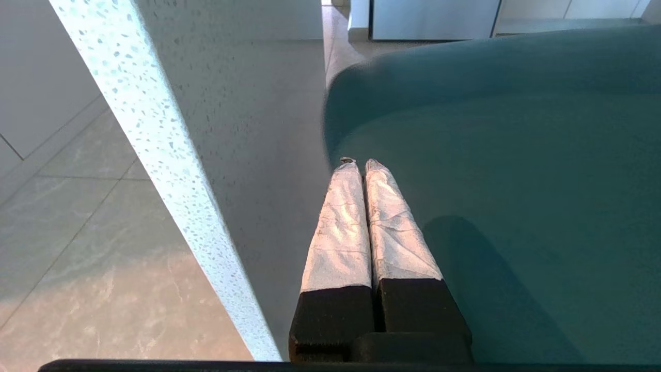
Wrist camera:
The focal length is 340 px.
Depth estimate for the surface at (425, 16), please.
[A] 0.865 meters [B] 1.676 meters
B
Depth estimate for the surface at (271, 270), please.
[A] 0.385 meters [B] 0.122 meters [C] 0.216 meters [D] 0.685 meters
A
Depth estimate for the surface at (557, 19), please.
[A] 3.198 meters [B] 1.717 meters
B
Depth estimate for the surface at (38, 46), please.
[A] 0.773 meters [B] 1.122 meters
B
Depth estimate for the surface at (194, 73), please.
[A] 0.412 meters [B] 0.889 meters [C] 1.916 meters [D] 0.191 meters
D
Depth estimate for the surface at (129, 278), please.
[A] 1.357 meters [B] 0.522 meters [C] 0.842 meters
C
